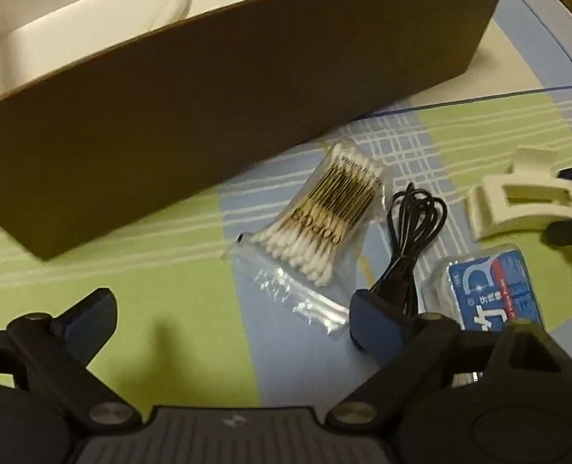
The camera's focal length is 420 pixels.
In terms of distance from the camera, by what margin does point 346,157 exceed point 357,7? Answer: Something like 1.9 inches.
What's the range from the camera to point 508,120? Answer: It's roughly 11.0 inches from the lens.
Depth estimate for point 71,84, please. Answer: I'd say 4.9 inches.
